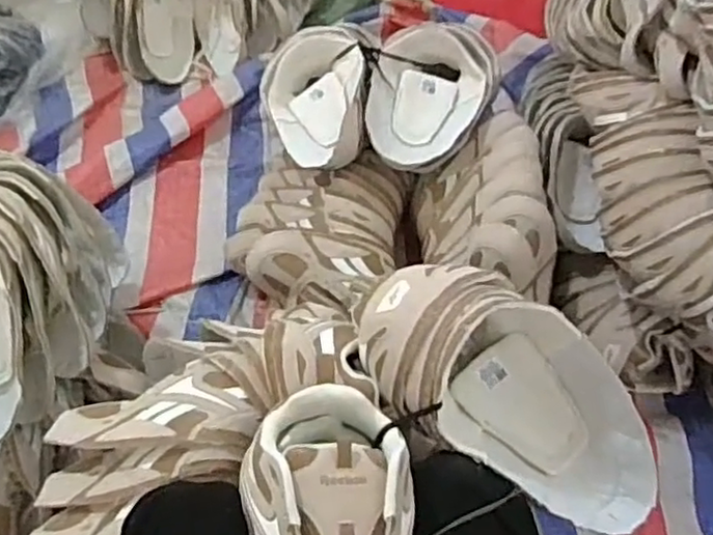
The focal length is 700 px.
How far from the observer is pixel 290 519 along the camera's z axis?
0.471 metres

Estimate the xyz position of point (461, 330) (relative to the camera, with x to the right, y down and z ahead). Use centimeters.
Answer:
(8.3, 5.3, 56.7)

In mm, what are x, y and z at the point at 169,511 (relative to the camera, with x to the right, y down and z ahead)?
(-148, 194, 529)

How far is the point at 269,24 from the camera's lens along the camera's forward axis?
4.479 ft

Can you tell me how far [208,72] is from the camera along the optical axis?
135.7cm

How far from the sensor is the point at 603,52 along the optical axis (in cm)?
101.6

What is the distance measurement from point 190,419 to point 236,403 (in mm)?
44

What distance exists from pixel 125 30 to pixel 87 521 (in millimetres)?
984

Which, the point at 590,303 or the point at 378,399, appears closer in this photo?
the point at 378,399

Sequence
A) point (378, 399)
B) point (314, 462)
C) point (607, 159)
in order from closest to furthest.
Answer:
1. point (314, 462)
2. point (378, 399)
3. point (607, 159)

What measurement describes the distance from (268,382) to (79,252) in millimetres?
370

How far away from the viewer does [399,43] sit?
1086mm

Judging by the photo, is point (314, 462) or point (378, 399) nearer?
point (314, 462)

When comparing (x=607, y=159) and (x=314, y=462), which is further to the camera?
(x=607, y=159)

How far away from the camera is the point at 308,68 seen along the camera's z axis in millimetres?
1115

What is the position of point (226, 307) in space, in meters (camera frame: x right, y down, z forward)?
(-0.196, 0.063, 1.030)

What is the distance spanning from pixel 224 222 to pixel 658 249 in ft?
2.190

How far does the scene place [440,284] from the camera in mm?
612

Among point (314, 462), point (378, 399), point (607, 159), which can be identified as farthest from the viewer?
point (607, 159)

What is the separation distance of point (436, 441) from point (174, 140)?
0.816 meters

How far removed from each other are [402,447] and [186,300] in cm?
61.0

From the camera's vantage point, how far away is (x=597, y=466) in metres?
0.642

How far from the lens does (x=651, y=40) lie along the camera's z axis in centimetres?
93.3
